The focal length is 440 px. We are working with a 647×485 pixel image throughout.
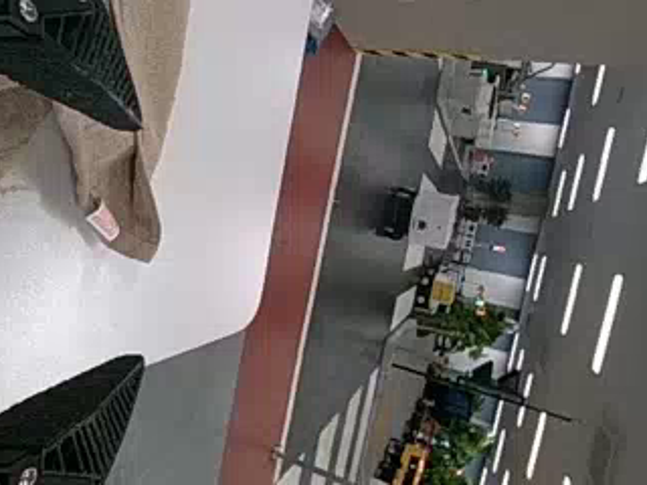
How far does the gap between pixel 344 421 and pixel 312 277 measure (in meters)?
2.741

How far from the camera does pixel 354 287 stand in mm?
4245

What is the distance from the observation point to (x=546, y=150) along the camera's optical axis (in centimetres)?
1260.3

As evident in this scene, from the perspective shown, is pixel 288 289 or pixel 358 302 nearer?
pixel 288 289

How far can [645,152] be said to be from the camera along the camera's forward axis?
558.3cm

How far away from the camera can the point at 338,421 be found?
15.742 feet

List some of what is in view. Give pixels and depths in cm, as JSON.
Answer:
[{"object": "small white tag", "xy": [102, 219], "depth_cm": 26.7}]

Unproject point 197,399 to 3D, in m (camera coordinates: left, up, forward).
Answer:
(0.570, -0.707, 1.969)

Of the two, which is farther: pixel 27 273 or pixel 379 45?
pixel 379 45

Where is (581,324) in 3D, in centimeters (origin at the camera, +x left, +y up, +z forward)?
(-404.1, -128.6, 689.3)

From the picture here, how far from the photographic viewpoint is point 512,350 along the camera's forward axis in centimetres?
1236.3

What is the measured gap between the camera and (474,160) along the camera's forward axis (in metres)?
13.165

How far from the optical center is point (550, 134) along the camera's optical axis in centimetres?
1246.6

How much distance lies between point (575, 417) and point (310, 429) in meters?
4.255

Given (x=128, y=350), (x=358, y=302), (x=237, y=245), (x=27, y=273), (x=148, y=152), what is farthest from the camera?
(x=358, y=302)

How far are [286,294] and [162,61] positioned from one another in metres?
2.450

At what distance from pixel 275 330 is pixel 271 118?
2.310 meters

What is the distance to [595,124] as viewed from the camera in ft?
29.718
